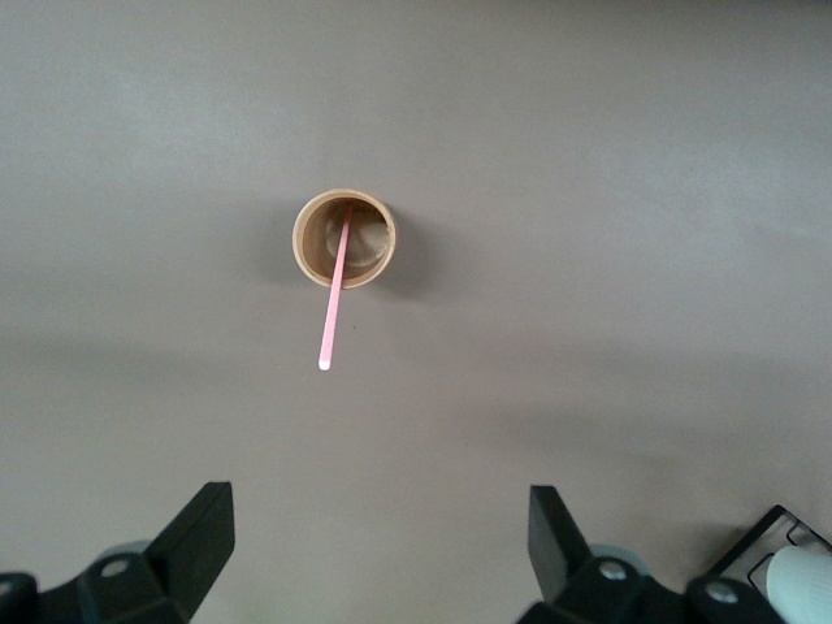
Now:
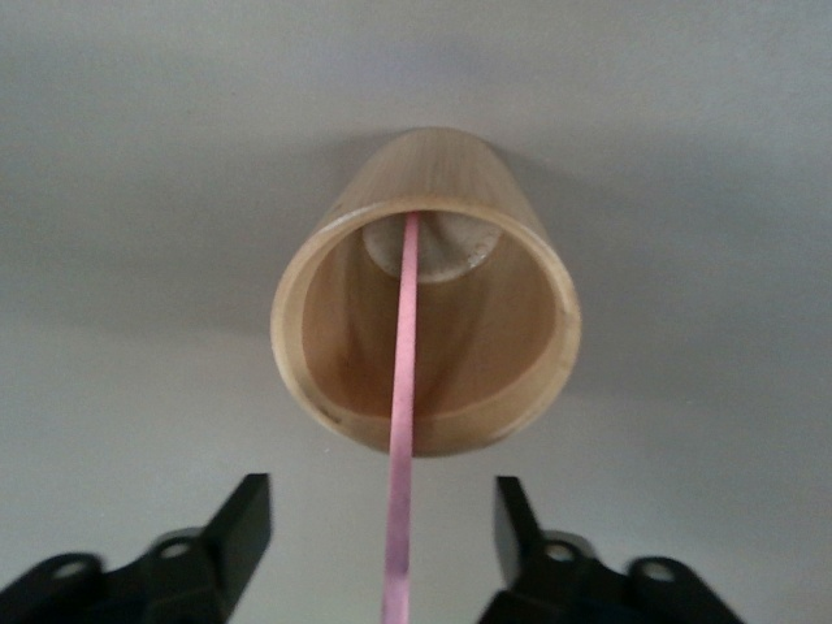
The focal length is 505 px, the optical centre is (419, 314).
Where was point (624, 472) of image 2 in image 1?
[477, 388]
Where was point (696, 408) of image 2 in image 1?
[508, 342]
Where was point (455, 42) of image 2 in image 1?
[366, 160]
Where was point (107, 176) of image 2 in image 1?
[204, 220]
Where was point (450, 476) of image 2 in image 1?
[376, 395]
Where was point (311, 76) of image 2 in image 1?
[304, 174]
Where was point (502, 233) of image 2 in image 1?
[391, 241]
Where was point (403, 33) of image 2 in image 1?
[344, 157]
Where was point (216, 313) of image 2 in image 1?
[248, 292]
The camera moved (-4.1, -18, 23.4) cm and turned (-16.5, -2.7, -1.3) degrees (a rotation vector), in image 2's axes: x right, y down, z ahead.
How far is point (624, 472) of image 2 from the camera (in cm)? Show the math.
Same point in image 1: (477, 388)
Lens distortion: small
Without the rotation = (477, 388) rotated by (16.5, 2.7, 1.3) degrees = (501, 243)
Parallax in y = 243 - 472 = -229 px
Pixels from centre = 243 - 314 = -71 px
Depth = (focal length * move down - pixels from centre * move ahead) / parallax = (505 * (-18) - (-71) * 23.4) / (-229) = (-9090 - (-1661.4)) / (-229) = -7428.6 / (-229) = 32.4 cm
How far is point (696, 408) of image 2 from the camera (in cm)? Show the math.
Same point in image 1: (508, 342)
Lens distortion: small
Without the rotation = (508, 342) rotated by (16.5, 2.7, 1.3) degrees = (537, 196)
Parallax in y = 196 - 408 = -212 px
Pixels from centre = 196 - 314 = -118 px
Depth = (focal length * move down - pixels from centre * move ahead) / parallax = (505 * (-18) - (-118) * 23.4) / (-212) = (-9090 - (-2761.2)) / (-212) = -6328.8 / (-212) = 29.9 cm
